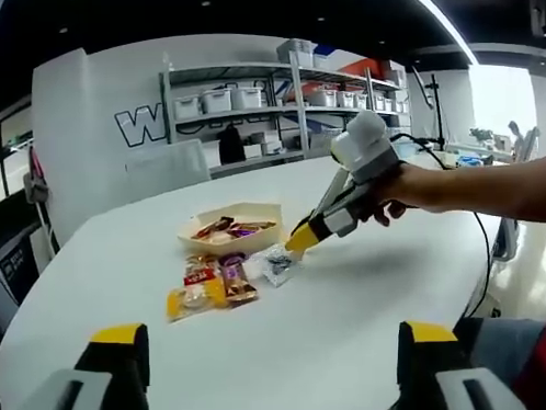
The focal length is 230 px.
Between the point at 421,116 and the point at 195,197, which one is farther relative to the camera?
the point at 421,116

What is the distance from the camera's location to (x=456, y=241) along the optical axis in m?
0.294

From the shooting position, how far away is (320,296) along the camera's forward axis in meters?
0.247

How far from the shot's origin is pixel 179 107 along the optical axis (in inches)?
80.59

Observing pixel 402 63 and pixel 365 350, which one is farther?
pixel 402 63

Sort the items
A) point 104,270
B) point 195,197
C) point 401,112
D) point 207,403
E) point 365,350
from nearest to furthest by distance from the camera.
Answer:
point 207,403, point 365,350, point 104,270, point 195,197, point 401,112

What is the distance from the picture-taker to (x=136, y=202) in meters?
1.018

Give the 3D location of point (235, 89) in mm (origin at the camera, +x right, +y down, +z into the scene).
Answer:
(-404, -1260, 2272)

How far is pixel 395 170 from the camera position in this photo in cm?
25.2

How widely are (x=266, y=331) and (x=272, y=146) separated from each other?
2.736 metres

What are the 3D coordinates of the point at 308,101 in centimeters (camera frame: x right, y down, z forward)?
(50.4, -148.7, 305.9)

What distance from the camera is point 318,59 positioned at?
284.2 cm

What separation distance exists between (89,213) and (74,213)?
0.202 m

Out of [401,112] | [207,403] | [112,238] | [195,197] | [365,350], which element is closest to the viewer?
[207,403]

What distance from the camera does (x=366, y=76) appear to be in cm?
316.0

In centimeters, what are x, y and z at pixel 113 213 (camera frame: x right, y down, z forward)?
(-72.9, 2.2, 88.0)

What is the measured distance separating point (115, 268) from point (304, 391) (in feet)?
1.356

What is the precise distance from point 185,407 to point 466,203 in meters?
0.356

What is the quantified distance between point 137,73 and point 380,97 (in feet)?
12.590

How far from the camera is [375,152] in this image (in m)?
0.244

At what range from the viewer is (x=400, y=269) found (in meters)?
0.266

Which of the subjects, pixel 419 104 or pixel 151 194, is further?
pixel 419 104

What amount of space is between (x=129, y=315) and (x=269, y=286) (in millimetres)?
194
